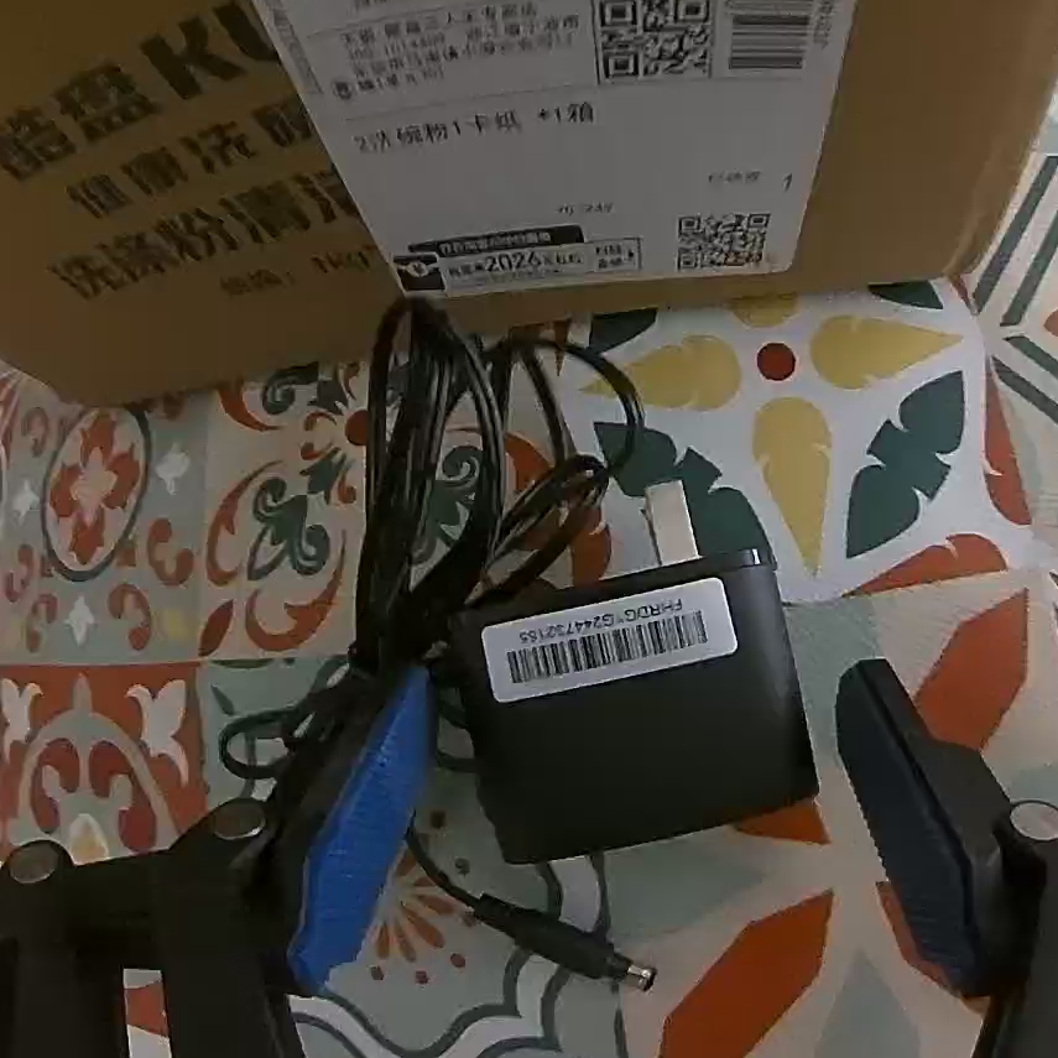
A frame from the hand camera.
the black power adapter located at (626, 708) width (real) - 2.0 inches
nearer of the patterned cloth located at (48, 619) and the black power adapter located at (626, 708) - The black power adapter
